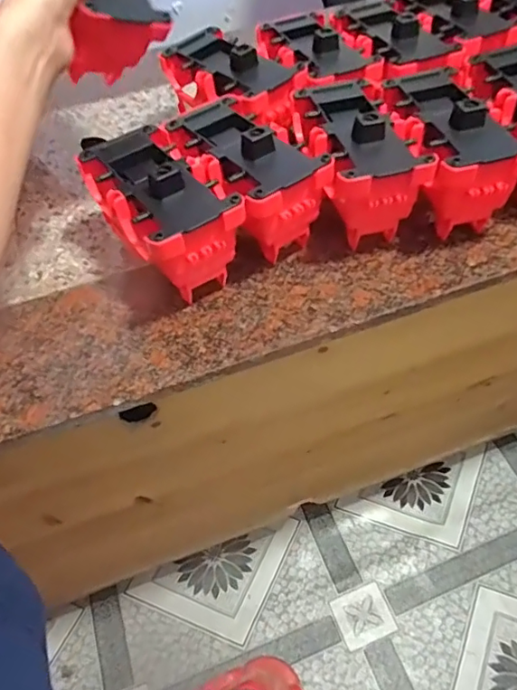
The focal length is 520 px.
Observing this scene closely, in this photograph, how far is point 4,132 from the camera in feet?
1.03

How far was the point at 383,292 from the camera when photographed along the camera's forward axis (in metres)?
0.44

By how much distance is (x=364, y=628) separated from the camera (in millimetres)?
851

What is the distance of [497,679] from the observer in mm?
799

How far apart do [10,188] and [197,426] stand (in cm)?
34.6

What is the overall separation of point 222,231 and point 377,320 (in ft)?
0.47

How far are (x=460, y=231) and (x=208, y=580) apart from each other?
72.6 cm

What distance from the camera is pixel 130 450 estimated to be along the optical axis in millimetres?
582

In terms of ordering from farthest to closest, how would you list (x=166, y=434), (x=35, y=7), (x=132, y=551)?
1. (x=132, y=551)
2. (x=166, y=434)
3. (x=35, y=7)

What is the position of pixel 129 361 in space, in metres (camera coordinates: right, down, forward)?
(-0.102, 0.013, 0.414)

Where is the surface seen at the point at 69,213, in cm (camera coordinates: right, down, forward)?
(-19.4, -13.5, 53.7)

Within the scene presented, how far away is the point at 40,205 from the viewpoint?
0.54 m

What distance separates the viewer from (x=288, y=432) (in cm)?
67.6

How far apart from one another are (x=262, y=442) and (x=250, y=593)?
0.38m

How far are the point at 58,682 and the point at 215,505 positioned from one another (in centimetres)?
40.7

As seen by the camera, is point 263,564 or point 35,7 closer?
point 35,7

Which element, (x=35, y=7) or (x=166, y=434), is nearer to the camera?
(x=35, y=7)

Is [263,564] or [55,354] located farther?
[263,564]

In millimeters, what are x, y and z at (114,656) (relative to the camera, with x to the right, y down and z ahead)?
(-235, 508, 851)

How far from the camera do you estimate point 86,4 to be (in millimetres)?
382

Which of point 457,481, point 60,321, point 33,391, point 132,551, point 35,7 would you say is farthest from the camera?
point 457,481

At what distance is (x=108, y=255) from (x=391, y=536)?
72.4 centimetres

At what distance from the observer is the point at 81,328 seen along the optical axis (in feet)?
1.44
